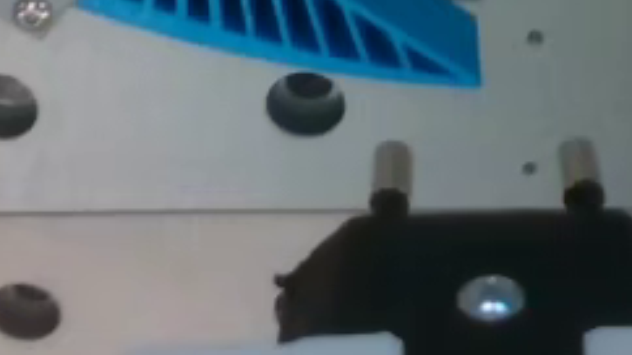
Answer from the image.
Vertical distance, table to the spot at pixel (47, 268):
0.0 inches
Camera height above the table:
12.1 inches
